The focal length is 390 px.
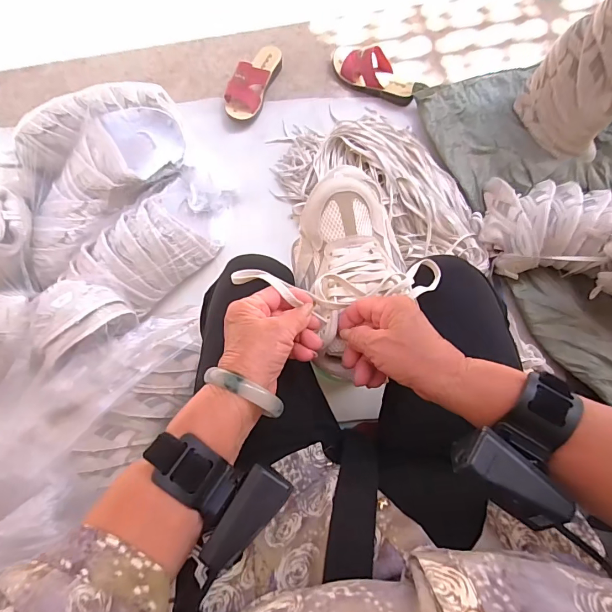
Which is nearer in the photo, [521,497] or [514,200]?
[521,497]

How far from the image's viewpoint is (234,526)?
26.2 cm

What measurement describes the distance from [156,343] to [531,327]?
0.758 meters

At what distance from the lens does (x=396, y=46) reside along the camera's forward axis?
3.481 ft

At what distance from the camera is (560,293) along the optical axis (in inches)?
33.19

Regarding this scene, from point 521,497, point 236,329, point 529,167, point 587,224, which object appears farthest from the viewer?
point 529,167

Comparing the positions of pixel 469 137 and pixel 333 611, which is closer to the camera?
pixel 333 611

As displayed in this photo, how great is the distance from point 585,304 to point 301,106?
0.816 meters

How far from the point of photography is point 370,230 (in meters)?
0.417

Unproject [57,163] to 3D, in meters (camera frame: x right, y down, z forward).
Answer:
(-0.512, -0.295, 0.808)

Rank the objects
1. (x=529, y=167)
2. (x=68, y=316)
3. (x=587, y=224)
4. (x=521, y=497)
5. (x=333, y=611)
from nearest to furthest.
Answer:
(x=333, y=611)
(x=521, y=497)
(x=68, y=316)
(x=587, y=224)
(x=529, y=167)

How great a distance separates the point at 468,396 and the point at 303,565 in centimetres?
16.4

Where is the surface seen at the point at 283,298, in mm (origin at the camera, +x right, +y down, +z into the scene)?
(-20, -7, 351)

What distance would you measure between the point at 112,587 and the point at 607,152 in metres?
1.232

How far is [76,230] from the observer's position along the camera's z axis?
74.7 cm

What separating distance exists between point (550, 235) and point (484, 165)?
24.3cm

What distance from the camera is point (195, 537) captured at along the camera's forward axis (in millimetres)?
264

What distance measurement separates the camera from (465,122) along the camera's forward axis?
3.237 feet

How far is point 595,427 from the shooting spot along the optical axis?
25.2 cm

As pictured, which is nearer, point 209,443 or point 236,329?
point 209,443

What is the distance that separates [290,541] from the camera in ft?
0.946

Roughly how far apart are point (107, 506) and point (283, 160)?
847 mm

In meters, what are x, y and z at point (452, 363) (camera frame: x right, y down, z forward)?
(0.107, 0.042, 0.286)
